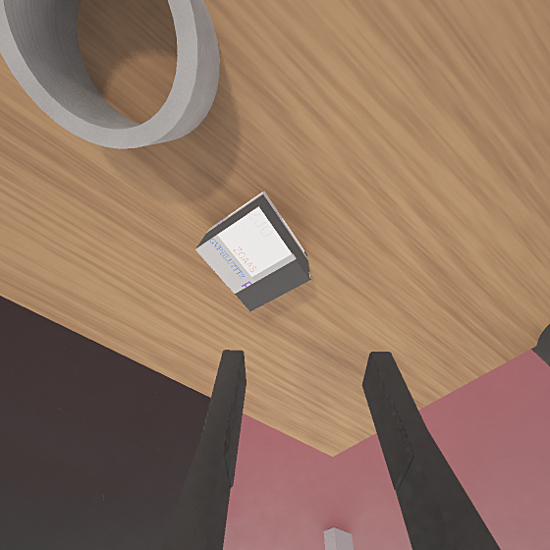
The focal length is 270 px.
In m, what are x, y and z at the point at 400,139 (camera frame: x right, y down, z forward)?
(0.085, -0.091, 0.181)

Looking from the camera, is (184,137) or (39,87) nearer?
(39,87)

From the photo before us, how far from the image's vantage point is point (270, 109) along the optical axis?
0.175m

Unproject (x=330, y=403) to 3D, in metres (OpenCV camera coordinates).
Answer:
(0.068, 0.156, 0.327)

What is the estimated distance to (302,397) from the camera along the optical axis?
323mm

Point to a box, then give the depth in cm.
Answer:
[255,253], 18.1 cm

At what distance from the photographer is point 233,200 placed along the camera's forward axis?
0.206 meters

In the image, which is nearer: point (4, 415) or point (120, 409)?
point (4, 415)

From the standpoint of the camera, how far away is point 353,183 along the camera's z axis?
0.644 ft

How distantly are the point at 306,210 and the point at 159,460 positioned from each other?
569mm

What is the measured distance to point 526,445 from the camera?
4.615ft

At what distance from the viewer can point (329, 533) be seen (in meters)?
2.037

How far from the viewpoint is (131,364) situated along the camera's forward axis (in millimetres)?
610

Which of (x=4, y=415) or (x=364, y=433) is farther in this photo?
(x=4, y=415)

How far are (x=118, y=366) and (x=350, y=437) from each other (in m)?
0.500

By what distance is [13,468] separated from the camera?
39.4 cm

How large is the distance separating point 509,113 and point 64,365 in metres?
0.721

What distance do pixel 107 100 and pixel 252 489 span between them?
221.6 cm
